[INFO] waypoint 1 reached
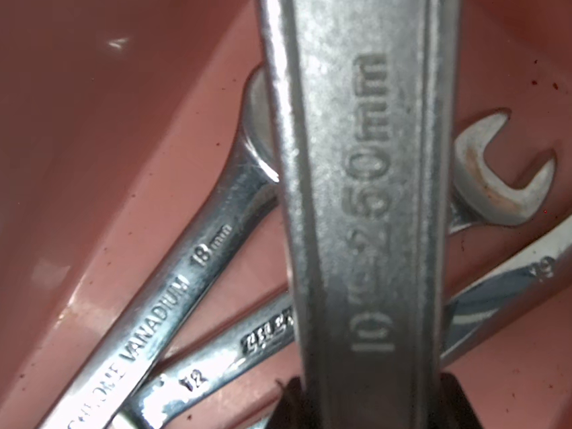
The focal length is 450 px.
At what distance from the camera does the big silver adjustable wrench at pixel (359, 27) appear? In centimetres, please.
4.7 centimeters.
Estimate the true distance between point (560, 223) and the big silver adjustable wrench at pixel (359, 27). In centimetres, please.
9.7 centimeters.
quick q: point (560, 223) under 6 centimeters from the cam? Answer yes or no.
No.
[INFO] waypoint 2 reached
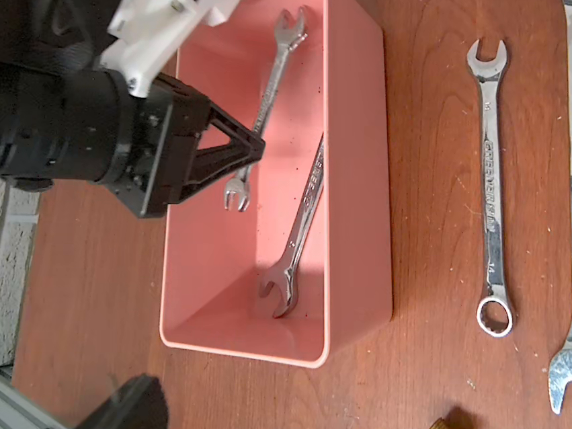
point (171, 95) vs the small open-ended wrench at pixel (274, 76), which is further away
The small open-ended wrench at pixel (274, 76).
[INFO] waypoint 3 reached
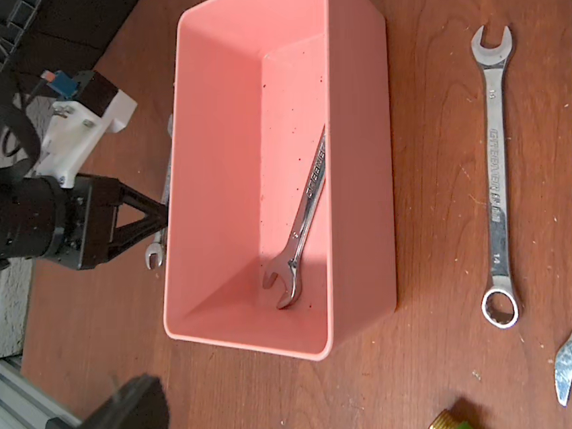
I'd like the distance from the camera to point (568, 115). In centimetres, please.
23.5 centimeters.
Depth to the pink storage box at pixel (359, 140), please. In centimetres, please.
28.3 centimeters.
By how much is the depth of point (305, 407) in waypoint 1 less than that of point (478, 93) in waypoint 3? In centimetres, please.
19.8 centimeters.
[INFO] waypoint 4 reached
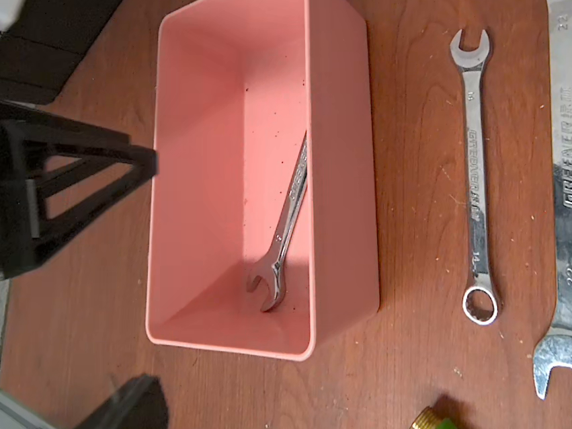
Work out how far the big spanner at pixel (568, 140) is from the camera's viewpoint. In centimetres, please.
23.0 centimeters.
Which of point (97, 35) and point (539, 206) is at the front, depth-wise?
Point (539, 206).
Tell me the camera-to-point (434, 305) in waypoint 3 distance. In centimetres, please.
29.8 centimeters.
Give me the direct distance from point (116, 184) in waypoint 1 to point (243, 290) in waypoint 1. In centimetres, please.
4.1 centimeters.
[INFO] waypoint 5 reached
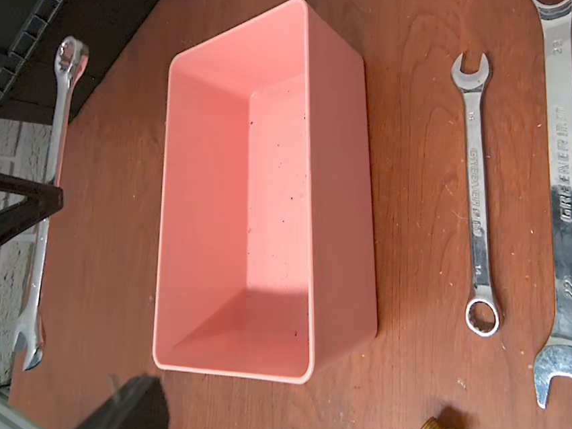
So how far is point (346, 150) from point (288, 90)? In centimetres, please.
12.4 centimeters.
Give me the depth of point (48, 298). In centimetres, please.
71.5 centimeters.
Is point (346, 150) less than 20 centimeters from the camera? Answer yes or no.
No.
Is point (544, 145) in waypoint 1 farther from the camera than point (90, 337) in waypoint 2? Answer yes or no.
No.
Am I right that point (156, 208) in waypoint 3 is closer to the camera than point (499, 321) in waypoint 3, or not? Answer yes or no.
No.
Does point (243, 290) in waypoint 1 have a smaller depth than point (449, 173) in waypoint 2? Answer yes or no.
Yes.
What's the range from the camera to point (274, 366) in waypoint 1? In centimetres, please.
13.4 centimeters.
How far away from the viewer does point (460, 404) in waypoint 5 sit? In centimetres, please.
29.2 centimeters.
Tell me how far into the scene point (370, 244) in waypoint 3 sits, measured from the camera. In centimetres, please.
29.0 centimeters.
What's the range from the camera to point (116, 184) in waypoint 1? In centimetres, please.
12.8 centimeters.
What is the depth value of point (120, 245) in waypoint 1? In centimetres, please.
13.4 centimeters.
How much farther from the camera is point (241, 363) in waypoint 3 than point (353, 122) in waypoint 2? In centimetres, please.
14.8 centimeters.
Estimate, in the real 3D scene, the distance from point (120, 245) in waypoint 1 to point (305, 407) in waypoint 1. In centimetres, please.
7.6 centimeters.
